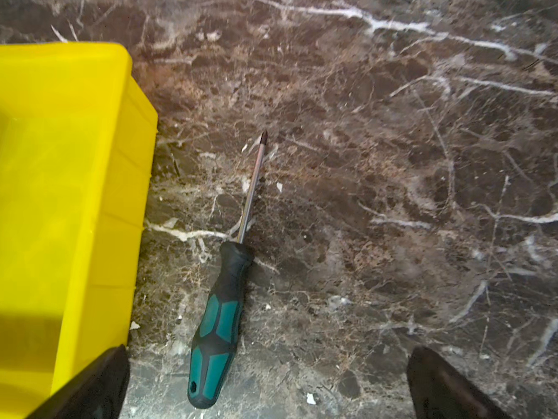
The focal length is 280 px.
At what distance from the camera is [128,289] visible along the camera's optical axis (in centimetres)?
22.0

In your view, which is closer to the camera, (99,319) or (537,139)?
(99,319)

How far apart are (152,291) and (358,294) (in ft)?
0.552

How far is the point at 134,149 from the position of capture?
0.711 ft

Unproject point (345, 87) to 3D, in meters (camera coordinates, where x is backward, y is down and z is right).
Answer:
(-0.270, -0.111, 0.064)

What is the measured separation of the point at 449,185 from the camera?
0.244 metres

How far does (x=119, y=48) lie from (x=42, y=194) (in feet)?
0.490

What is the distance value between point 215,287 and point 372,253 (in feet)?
0.417

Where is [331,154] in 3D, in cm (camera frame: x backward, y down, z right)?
(-25.5, -4.7, 4.7)

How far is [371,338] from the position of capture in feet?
0.718

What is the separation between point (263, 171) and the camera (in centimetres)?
25.3

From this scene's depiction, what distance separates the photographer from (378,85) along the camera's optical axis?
10.63 inches

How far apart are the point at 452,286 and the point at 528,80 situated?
19.8cm

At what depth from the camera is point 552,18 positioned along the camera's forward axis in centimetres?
28.2

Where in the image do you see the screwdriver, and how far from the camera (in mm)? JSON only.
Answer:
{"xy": [224, 315], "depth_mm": 198}

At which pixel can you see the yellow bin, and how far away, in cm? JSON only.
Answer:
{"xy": [21, 48], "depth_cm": 20.1}

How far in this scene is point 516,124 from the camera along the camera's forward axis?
0.841 ft

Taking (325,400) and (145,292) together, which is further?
(145,292)

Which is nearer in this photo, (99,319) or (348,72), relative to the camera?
(99,319)
